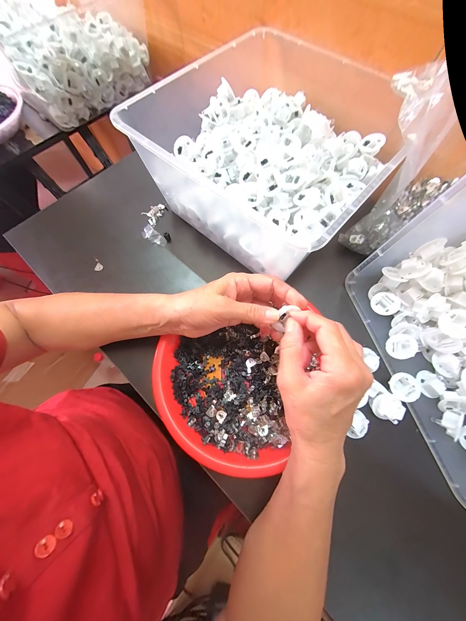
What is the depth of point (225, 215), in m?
0.262
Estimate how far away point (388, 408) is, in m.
0.253
